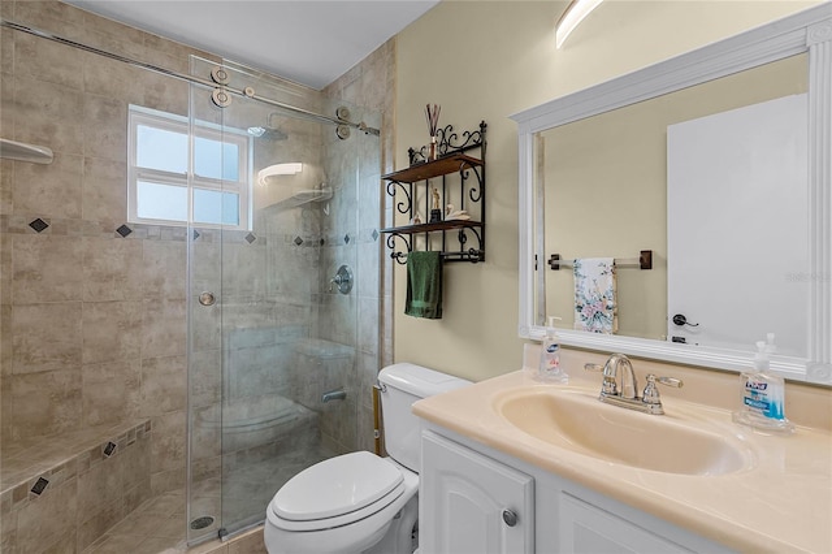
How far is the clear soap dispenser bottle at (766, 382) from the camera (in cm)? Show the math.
Edges: (768, 333), (785, 431)
True span ≈ 20.7 cm
Span in the image = √((785 − 768)² + (431 − 333)²) = 99 px
Focal length ≈ 370 px
Depth = focal length × true span ÷ span in the image = 370 × 20.7 ÷ 99 = 77.4 cm
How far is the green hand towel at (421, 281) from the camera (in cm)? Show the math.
Edges: (425, 251), (423, 318)
True span ≈ 28.7 cm
Span in the image = √((425 − 423)² + (318 − 251)²) = 67 px
Depth = focal length × true span ÷ span in the image = 370 × 28.7 ÷ 67 = 158.5 cm
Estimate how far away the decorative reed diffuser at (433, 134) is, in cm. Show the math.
Edges: (432, 103), (432, 160)
True span ≈ 24.0 cm
Span in the image = 160 − 103 = 57 px
Depth = focal length × true span ÷ span in the image = 370 × 24.0 ÷ 57 = 155.8 cm
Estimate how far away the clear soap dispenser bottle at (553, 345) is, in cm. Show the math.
Edges: (556, 316), (552, 382)
True span ≈ 20.3 cm
Span in the image = √((556 − 552)² + (382 − 316)²) = 66 px
Depth = focal length × true span ÷ span in the image = 370 × 20.3 ÷ 66 = 113.8 cm
